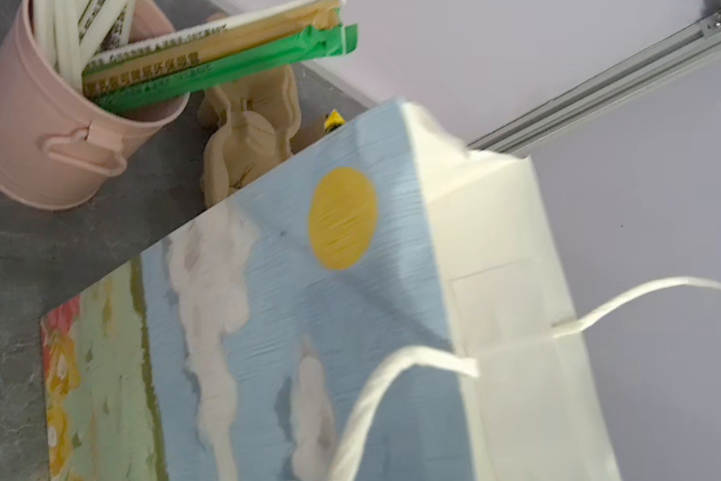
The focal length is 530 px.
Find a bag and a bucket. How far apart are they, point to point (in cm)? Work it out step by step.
Bag: at (213, 355), depth ≈ 19.0 cm
Bucket: at (46, 143), depth ≈ 28.7 cm
Difference across the image ≈ 14.1 cm
Depth difference = 28.7 - 19.0 = 9.7 cm
Total distance = sqrt(difference across the image^2 + depth difference^2) = sqrt(14.1^2 + 9.7^2) = 17.1 cm
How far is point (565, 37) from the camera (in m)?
0.687
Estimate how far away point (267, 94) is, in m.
0.505
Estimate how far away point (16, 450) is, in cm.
30.3
